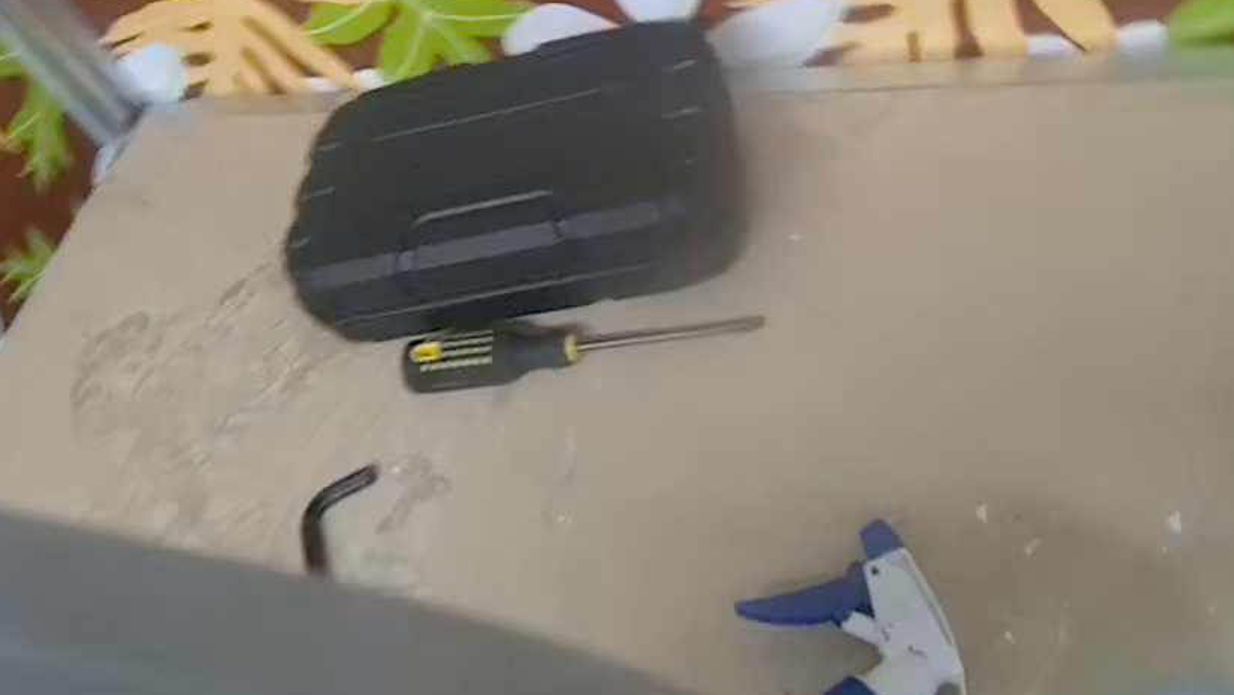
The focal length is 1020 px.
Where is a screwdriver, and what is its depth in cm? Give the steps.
Position in the image: (475, 354)
Edge pixels: (402, 367), (763, 322)
Size in pixels = sqrt((763 - 402)^2 + (367 - 322)^2) = 364 px
Physical size ≈ 18.9 cm
Distance from the camera = focal length * physical size / size in pixels = 1020 * 18.9 / 364 = 53.0 cm
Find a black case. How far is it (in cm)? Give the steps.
Position in the image: (526, 185)
Edge pixels: (291, 226), (735, 140)
Size in pixels = sqrt((735 - 291)^2 + (226 - 140)^2) = 452 px
Physical size ≈ 24.4 cm
Distance from the camera = focal length * physical size / size in pixels = 1020 * 24.4 / 452 = 55.1 cm
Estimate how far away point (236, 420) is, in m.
0.584
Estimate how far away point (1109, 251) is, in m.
0.480
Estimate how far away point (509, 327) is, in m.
0.538
